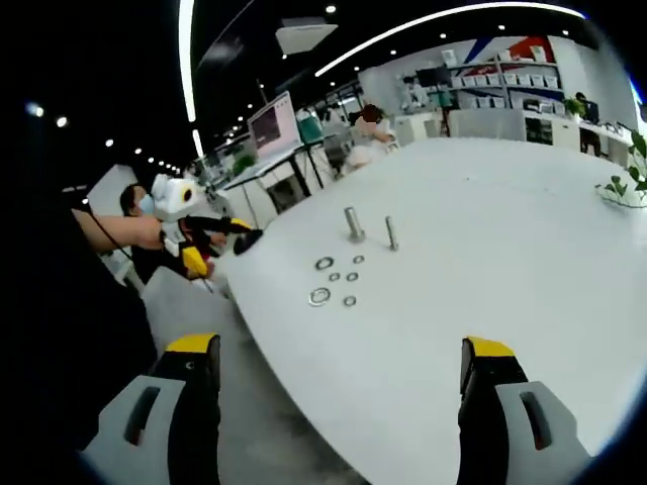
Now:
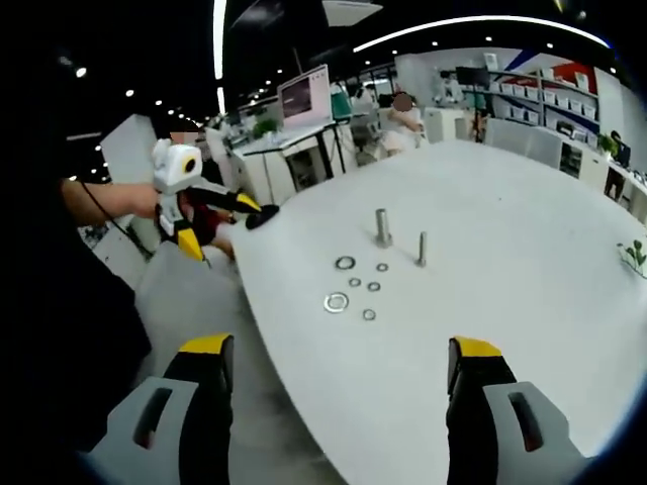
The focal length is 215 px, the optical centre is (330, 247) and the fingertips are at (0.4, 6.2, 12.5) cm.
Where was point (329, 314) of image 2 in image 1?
[313, 308]
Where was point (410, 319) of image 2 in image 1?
[389, 297]
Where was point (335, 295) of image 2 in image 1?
[317, 291]
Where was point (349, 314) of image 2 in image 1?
[331, 304]
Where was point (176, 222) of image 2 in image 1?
[180, 243]
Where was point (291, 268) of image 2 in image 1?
[277, 276]
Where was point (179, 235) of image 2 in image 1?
[184, 253]
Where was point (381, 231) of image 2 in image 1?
[354, 228]
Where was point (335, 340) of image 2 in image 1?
[320, 328]
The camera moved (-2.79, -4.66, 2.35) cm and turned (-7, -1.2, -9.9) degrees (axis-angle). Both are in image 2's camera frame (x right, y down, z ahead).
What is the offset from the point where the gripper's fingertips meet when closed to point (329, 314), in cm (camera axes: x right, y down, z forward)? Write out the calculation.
Same point in image 1: (313, 308)
Lens distortion: small
Corrected for the turn = (313, 308) rotated by (7, 1.2, 9.9) degrees = (310, 277)
Parallax in y = 277 - 314 = -37 px
Pixels from centre = 277 - 247 = 30 px
Depth = (focal length * move down - pixels from centre * move ahead) / parallax = (215 * (-4.66) - 30 * 2.35) / (-37) = (-1001.9 - 70.5) / (-37) = -1072.4 / (-37) = 29.0 cm
Right of the camera ~ -0.1 cm
Down from the camera ~ 9.4 cm
Offset = (right, down, depth) - fingertips = (-0.1, 9.4, 29.0) - (0.4, 6.2, 12.5) = (-0.5, 3.2, 16.5) cm
Is that point where the fingertips would close? no
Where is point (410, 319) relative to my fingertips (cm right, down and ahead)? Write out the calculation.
Same point in image 1: (389, 297)
Lens distortion: too large to triangulate
Depth ~ 24.7 cm
Right of the camera ~ 10.1 cm
Down from the camera ~ 9.2 cm
Offset = (right, down, depth) - fingertips = (10.1, 9.2, 24.7) - (0.4, 6.2, 12.5) = (9.7, 3.0, 12.2) cm
Is that point where the fingertips would close? no
